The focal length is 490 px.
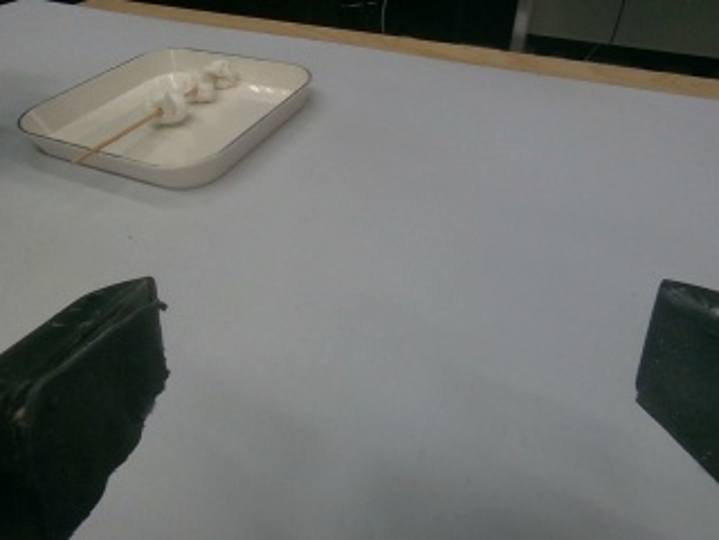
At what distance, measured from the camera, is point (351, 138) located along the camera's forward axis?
309 millimetres

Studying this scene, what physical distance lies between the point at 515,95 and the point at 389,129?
4.13 inches

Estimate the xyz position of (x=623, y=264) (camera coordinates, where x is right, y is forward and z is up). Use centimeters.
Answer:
(11.9, 22.1, 0.3)

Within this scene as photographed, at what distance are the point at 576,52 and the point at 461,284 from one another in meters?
1.771

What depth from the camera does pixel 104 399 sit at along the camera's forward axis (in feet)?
0.217

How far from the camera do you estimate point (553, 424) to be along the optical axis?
16.5 cm

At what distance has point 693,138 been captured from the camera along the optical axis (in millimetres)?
302

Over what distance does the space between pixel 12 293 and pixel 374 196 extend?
177 mm

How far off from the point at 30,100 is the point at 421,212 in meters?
0.319

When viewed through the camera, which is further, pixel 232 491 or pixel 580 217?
pixel 580 217

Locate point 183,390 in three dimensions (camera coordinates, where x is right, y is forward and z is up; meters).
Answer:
(-0.064, 0.176, -0.044)

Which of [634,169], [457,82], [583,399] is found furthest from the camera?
[457,82]

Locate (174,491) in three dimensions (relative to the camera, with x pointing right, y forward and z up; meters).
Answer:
(-0.057, 0.149, -0.068)

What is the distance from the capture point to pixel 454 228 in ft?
0.794

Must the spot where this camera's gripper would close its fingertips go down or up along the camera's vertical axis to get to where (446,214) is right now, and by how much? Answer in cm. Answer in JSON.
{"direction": "up", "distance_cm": 3.4}

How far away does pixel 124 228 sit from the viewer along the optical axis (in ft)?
0.809

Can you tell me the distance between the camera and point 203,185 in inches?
10.70

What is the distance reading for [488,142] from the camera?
30.3 centimetres

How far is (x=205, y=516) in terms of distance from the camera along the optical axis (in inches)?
5.68

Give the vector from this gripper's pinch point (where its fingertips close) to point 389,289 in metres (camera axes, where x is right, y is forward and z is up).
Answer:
(0.006, 0.099, -0.002)

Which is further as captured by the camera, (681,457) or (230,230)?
(230,230)

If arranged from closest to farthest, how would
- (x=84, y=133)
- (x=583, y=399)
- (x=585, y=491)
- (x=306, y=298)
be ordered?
(x=585, y=491) < (x=583, y=399) < (x=306, y=298) < (x=84, y=133)

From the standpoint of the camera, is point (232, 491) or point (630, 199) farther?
point (630, 199)

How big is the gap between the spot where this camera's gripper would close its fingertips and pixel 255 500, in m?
0.082

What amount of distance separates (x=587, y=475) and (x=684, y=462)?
0.032m

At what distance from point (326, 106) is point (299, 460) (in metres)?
0.257

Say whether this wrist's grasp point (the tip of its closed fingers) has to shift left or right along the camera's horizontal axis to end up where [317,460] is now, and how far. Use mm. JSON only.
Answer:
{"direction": "left", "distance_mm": 20}
